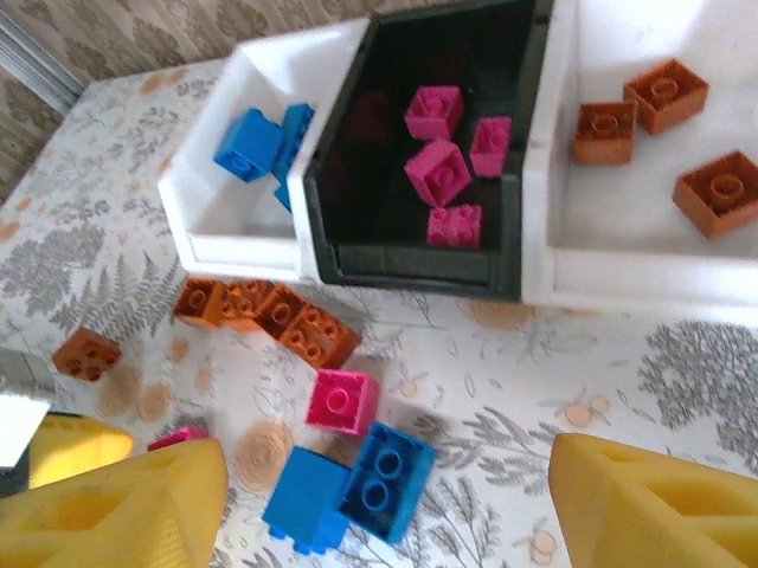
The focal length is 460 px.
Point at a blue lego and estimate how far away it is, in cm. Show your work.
Pixel: (391, 472)
Endpoints: (366, 531), (407, 435)
Size in the image = √((407 − 366)² + (531 − 435)²) = 104 px
True size ≈ 4.8 cm
Depth = focal length × true size / size in the image = 460 × 4.8 / 104 = 21.2 cm
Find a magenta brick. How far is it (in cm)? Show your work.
Pixel: (435, 111)
Endpoints: (405, 113), (462, 113)
Size in the image = 462 − 405 = 57 px
True size ≈ 4.0 cm
Depth = focal length × true size / size in the image = 460 × 4.0 / 57 = 32.3 cm
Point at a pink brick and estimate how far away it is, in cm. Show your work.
Pixel: (438, 170)
Endpoints: (417, 191), (461, 152)
Size in the image = √((461 − 417)² + (191 − 152)²) = 59 px
True size ≈ 3.7 cm
Depth = focal length × true size / size in the image = 460 × 3.7 / 59 = 28.8 cm
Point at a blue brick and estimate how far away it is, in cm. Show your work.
Pixel: (251, 144)
Endpoints: (233, 174), (268, 121)
Size in the image = √((268 − 233)² + (174 − 121)²) = 64 px
True size ≈ 4.8 cm
Depth = focal length × true size / size in the image = 460 × 4.8 / 64 = 34.5 cm
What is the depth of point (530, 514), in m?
0.213
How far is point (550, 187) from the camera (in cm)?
21.3
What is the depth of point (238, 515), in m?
0.265
